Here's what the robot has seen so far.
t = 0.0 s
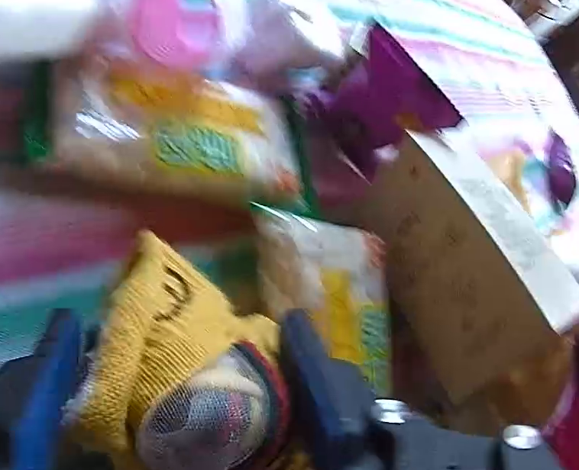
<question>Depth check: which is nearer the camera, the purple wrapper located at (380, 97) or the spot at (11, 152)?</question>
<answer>Closer: the spot at (11, 152)</answer>
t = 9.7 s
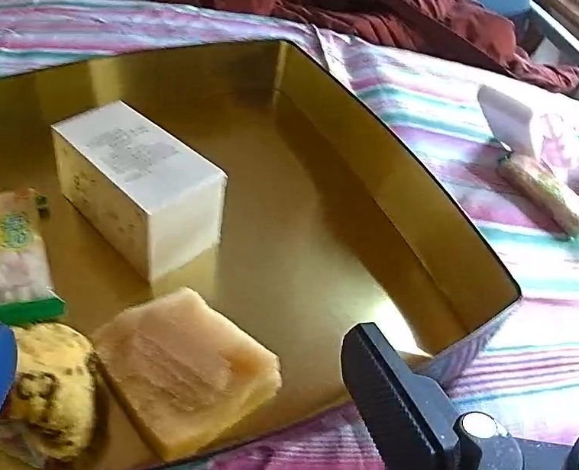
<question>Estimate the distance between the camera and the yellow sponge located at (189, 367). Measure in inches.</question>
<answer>It's roughly 7.1 in from the lens.</answer>
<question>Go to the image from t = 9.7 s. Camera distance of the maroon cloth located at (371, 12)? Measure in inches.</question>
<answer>24.5 in from the camera.</answer>
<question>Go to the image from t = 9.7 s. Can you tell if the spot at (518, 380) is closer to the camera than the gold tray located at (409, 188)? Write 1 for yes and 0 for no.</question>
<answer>1</answer>
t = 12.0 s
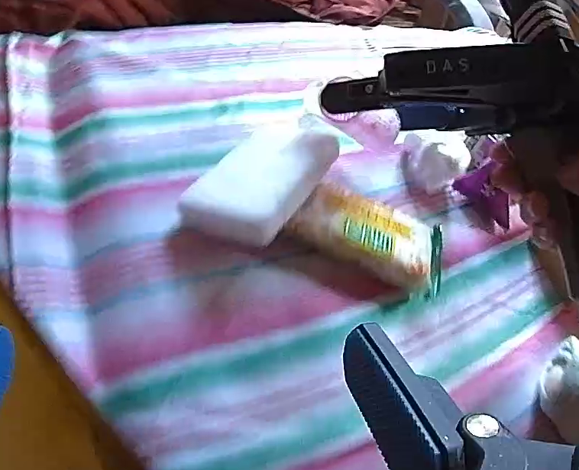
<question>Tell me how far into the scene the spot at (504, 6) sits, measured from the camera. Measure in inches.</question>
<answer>The camera is 7.9 in from the spot at (504, 6).</answer>
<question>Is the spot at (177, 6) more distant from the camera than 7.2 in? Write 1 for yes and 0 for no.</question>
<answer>1</answer>
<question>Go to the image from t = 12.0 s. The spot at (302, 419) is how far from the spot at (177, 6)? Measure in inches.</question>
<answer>That's roughly 16.7 in.</answer>
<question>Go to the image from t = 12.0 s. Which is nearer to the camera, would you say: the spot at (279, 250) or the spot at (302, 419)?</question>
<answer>Looks like the spot at (302, 419).</answer>
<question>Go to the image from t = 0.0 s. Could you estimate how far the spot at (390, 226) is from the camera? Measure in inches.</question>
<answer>Its depth is about 7.6 in.</answer>
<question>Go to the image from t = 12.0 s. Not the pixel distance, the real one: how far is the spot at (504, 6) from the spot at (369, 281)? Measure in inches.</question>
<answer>Best guess: 6.7 in.</answer>
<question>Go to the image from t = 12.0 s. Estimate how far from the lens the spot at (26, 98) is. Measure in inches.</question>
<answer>11.5 in.</answer>
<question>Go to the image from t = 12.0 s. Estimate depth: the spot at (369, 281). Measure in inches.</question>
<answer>Maybe 11.0 in.</answer>
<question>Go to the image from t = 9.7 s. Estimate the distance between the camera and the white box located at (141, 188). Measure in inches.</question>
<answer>Its depth is about 8.6 in.</answer>
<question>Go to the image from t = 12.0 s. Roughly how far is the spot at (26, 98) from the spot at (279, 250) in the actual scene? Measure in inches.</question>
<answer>Around 8.4 in.</answer>
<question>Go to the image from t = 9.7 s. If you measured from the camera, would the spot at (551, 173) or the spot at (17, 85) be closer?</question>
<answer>The spot at (17, 85), by the look of it.</answer>
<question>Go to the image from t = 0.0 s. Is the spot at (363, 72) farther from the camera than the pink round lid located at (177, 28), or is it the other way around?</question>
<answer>The spot at (363, 72) is more distant.</answer>
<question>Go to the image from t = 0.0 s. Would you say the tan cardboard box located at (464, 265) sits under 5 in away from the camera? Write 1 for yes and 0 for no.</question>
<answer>0</answer>
